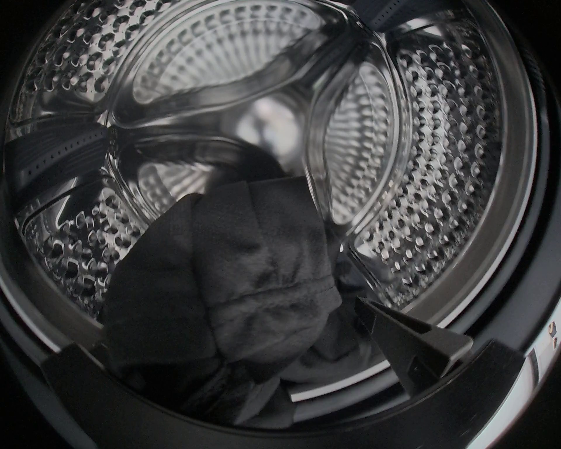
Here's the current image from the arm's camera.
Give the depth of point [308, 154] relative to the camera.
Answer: 18.3 centimeters, roughly.
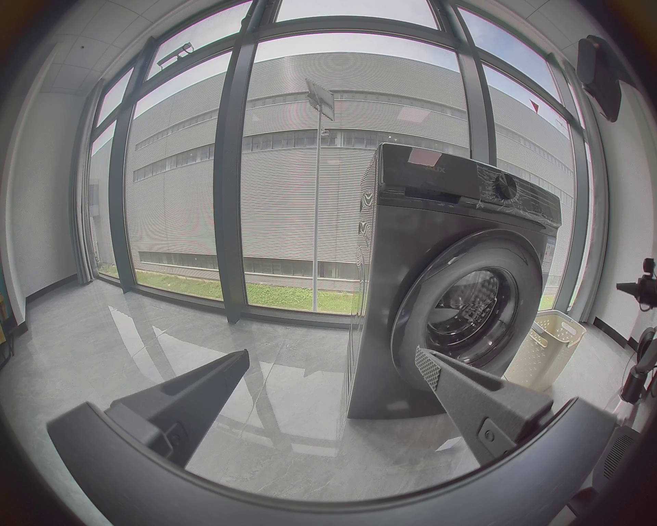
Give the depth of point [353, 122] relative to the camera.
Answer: 82.3 centimeters, roughly.
